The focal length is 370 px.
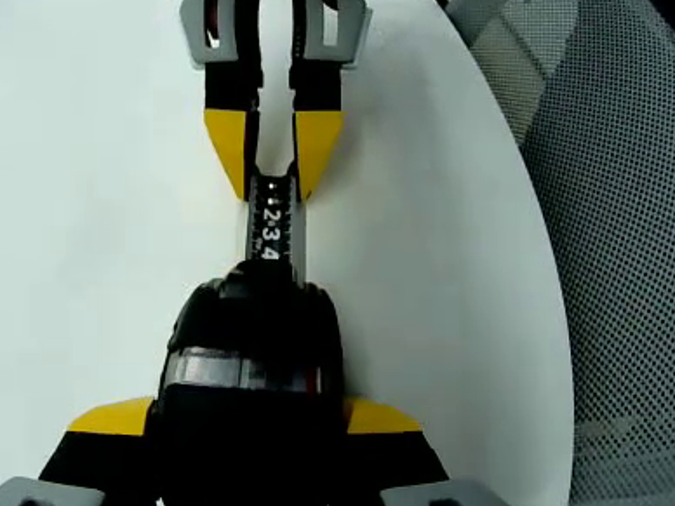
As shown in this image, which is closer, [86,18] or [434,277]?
[434,277]

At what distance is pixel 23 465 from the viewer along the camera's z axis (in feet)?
0.35

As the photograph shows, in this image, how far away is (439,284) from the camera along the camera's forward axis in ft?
0.60

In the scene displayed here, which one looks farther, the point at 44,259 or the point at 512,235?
the point at 512,235

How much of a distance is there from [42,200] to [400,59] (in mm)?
272

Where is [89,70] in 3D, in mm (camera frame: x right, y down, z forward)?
(-193, -149, 220)

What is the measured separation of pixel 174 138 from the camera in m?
0.20

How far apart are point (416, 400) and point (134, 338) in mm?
133

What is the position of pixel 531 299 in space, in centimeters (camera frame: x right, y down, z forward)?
(11.1, 2.7, 18.6)

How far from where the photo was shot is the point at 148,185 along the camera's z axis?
0.18m

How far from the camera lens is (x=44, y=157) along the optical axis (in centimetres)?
18.1

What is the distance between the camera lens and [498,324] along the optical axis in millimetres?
178

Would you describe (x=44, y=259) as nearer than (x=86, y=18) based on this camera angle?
Yes

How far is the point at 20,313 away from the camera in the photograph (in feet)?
0.46

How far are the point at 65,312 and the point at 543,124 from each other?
0.34 metres

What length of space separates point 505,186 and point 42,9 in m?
0.53

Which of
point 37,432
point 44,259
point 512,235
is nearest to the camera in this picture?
point 37,432

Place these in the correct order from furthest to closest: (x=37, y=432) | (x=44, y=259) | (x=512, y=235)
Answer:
(x=512, y=235)
(x=44, y=259)
(x=37, y=432)

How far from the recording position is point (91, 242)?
0.16 metres

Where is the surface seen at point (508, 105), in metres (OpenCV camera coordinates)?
(0.151, -0.118, 0.270)

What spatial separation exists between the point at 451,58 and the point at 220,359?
0.955 feet

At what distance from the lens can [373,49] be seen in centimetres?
25.6

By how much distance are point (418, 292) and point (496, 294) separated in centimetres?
4.6
